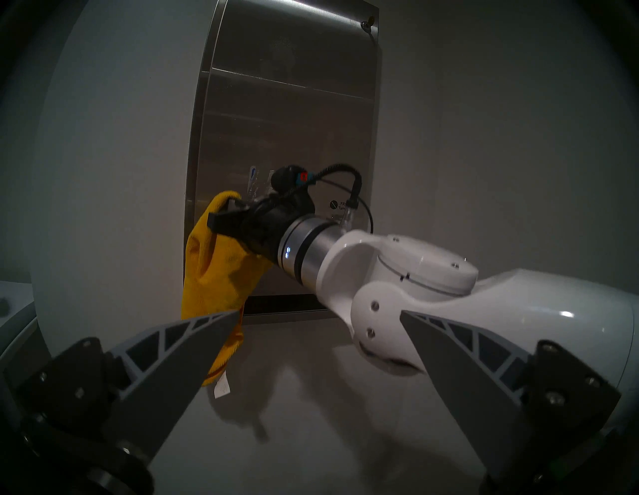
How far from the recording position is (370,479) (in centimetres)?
65.4

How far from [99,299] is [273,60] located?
0.490 meters

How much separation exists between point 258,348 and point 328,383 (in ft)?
0.663

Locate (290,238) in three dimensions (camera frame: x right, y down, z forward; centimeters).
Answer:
(-2.7, -0.9, 23.1)

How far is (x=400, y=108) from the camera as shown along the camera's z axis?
54.1 centimetres

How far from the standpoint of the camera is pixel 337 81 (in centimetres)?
40.9

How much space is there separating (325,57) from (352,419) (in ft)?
2.686

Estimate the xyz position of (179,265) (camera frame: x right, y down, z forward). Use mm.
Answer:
(-233, 27, 388)

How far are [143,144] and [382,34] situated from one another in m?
0.566

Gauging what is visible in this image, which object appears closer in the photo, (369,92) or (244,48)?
(244,48)

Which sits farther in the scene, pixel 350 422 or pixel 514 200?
pixel 350 422

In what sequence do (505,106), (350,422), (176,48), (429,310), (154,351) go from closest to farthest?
(154,351) < (429,310) < (176,48) < (505,106) < (350,422)

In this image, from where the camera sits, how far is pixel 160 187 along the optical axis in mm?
360

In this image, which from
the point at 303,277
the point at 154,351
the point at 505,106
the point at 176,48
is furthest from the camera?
the point at 505,106

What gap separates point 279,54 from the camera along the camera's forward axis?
36.1 cm

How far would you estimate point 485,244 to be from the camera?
52.8cm

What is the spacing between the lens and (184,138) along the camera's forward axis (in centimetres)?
36.0

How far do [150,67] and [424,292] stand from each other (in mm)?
498

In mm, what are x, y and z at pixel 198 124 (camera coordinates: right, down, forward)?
(-180, -186, 339)

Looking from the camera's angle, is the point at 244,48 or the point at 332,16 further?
the point at 332,16

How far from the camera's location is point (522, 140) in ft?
1.462

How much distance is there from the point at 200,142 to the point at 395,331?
0.361m

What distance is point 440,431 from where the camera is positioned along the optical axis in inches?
23.65
